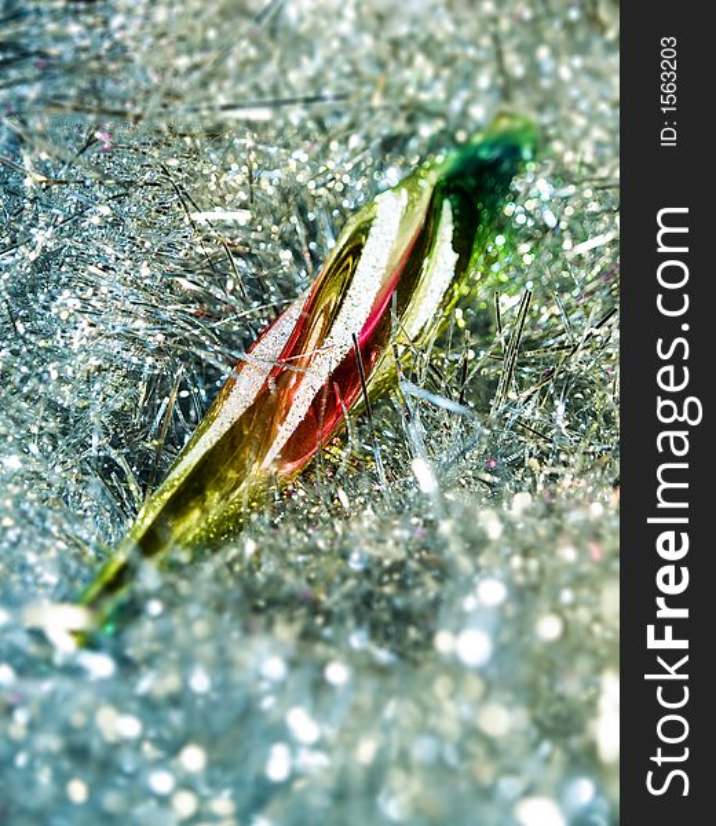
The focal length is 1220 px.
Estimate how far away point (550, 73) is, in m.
0.210
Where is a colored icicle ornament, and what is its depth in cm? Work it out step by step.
Location: (329, 351)
Edge pixels: (98, 620), (528, 124)
Size in pixels = √((528 − 98)² + (620 − 124)²) = 656 px
True size ≈ 11.5 cm
Depth = focal length × true size ÷ size in pixels = 1220 × 11.5 ÷ 656 = 21.4 cm
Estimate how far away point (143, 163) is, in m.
0.218
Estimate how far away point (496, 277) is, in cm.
22.3
